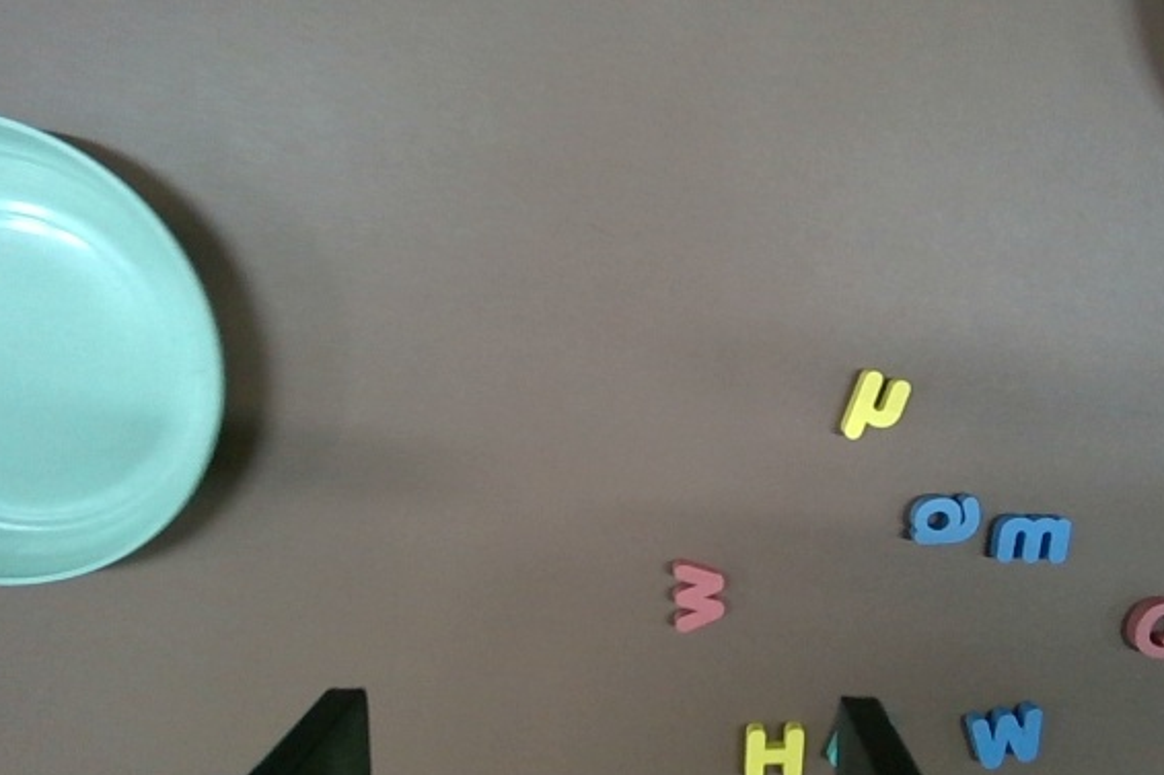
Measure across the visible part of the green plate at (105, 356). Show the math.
Real size ≈ 16.8 cm
Opposite edges: (106, 169), (106, 564)
Size in pixels = 564 − 169 = 395 px
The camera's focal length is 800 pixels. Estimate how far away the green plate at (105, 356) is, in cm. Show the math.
Distance from the camera = focal length × real size ÷ size in pixels = 800 × 16.8 ÷ 395 = 34.0 cm
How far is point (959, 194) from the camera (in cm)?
36.3
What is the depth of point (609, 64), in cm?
34.1
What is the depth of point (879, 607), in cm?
40.7
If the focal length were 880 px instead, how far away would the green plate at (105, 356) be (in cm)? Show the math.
Distance from the camera = focal length × real size ÷ size in pixels = 880 × 16.8 ÷ 395 = 37.4 cm
